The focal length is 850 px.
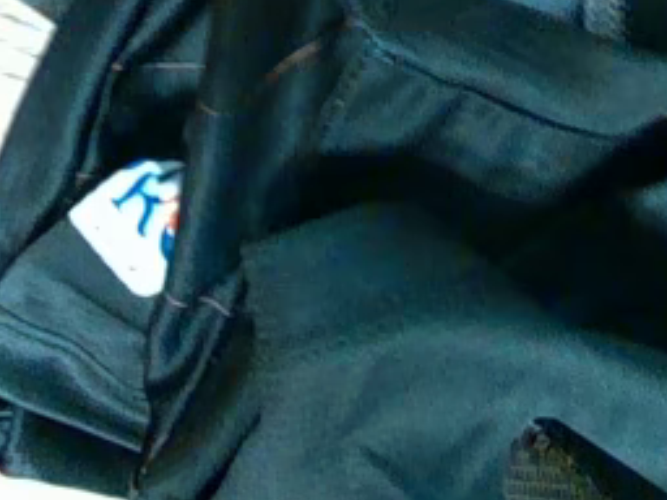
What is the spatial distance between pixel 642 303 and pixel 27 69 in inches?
4.82

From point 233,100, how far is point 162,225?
1.44 inches

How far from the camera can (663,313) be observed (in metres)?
0.153

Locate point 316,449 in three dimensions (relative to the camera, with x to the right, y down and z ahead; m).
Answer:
(-0.003, 0.033, 0.144)

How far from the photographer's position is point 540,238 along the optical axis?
14.7 cm

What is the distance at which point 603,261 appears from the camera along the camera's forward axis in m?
0.148

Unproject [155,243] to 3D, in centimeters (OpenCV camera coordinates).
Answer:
(-3.4, -0.1, 16.0)

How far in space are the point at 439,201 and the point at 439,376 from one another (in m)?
0.030

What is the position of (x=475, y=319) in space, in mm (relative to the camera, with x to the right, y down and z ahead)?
(21, 10, 132)

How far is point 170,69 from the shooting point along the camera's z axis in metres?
0.156

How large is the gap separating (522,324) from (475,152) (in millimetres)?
29

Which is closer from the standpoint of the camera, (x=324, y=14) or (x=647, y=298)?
(x=324, y=14)

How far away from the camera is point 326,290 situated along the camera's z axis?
133 mm

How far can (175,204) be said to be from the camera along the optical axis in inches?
5.62

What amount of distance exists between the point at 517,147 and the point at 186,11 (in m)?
0.062

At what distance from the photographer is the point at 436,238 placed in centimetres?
13.9

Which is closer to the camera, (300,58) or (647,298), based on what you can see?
(300,58)

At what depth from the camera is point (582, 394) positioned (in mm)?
137

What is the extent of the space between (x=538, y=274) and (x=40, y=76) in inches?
3.84

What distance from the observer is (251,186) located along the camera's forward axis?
0.140 metres

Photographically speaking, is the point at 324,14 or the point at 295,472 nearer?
the point at 324,14
